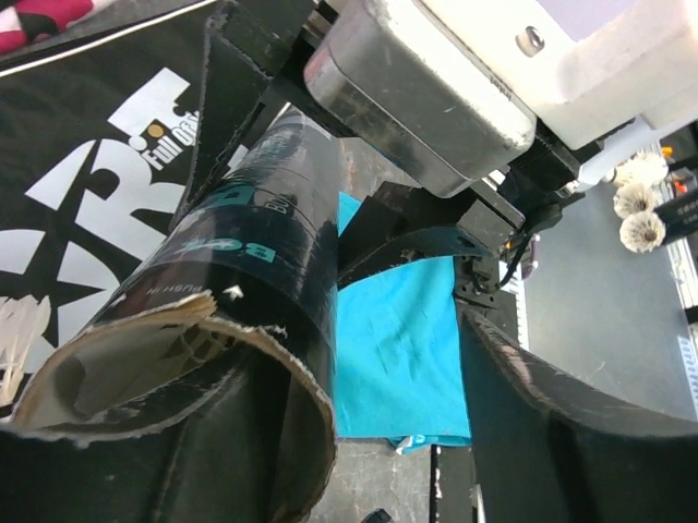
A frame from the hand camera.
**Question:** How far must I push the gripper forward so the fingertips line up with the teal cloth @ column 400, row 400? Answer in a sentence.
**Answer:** To be level with the teal cloth, the gripper must still advance 8.1 cm.

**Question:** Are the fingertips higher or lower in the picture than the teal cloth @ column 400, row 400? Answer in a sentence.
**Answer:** The fingertips are higher in the picture.

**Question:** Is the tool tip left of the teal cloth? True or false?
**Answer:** True.

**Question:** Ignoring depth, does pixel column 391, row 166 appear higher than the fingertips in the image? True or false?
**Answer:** True.

